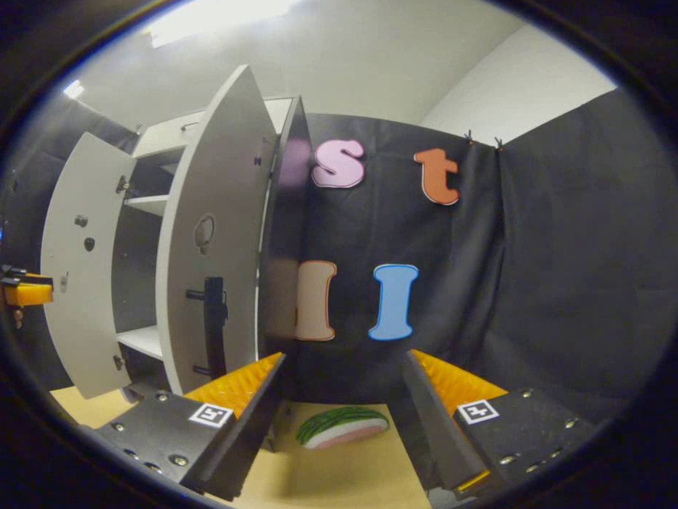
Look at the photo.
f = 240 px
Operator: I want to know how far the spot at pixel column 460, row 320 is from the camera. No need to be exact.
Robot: 75 cm
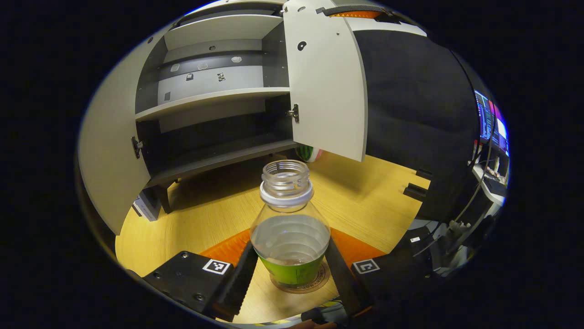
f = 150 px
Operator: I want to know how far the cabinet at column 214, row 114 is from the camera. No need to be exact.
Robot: 48 cm
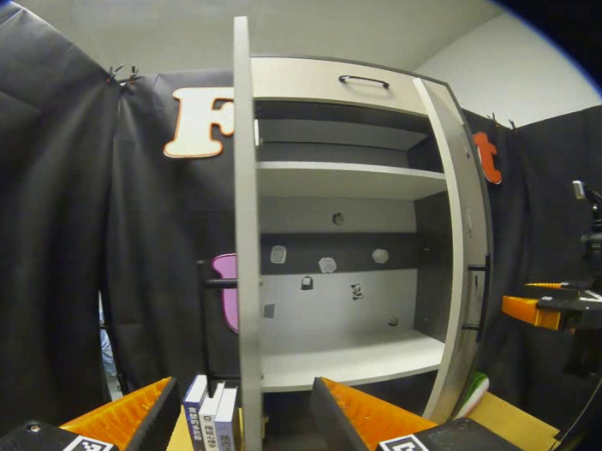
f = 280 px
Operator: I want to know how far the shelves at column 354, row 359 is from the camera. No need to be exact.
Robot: 53 cm
